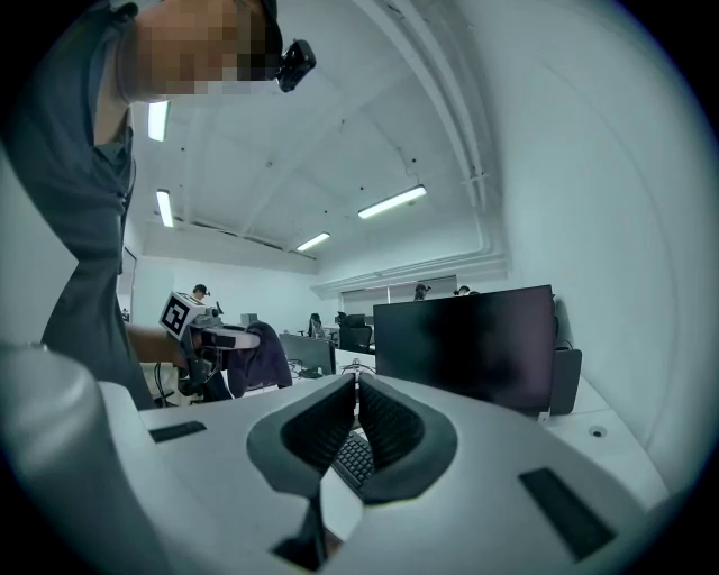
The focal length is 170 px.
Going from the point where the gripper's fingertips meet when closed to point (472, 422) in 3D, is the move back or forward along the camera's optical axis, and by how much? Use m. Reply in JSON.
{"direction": "back", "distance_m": 0.059}

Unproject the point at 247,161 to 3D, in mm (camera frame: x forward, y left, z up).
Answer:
(1879, 1639, 1893)

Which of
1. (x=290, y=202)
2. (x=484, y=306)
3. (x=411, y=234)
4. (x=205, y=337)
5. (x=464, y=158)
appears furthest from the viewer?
(x=411, y=234)

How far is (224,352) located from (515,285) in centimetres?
357.8

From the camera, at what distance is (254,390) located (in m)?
0.792

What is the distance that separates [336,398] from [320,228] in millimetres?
4248

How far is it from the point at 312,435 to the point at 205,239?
15.901 ft

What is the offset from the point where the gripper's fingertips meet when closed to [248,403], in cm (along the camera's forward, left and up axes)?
(-4.6, 4.3, 0.1)

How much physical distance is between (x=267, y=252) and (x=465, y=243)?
4.688 meters

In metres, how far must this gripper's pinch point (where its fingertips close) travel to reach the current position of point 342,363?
1.347

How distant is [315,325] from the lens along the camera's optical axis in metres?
3.832

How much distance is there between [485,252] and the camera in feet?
8.262

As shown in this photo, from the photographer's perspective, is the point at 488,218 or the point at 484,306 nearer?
the point at 484,306

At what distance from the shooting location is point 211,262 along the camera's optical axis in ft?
10.379

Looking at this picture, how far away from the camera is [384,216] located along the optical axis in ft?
11.305

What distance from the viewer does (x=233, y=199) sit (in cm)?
258.1

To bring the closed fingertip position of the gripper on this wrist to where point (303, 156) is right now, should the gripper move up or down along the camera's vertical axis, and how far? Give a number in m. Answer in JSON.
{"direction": "up", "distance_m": 1.849}

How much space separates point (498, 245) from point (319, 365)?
334.7 centimetres

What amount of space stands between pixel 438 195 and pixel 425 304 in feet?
10.180

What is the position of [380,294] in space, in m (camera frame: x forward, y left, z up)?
(4.262, -0.539, -0.138)

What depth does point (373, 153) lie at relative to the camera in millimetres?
2038

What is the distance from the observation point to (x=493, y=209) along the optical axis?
2473 mm

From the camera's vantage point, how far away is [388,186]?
2694 millimetres

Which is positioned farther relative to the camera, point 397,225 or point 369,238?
point 369,238

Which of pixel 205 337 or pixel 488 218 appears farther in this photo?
pixel 488 218

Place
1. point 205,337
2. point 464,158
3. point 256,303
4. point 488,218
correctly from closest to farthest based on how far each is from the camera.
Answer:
point 205,337, point 464,158, point 488,218, point 256,303

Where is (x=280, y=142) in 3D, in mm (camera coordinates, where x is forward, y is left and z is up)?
(1696, 1034, 1941)
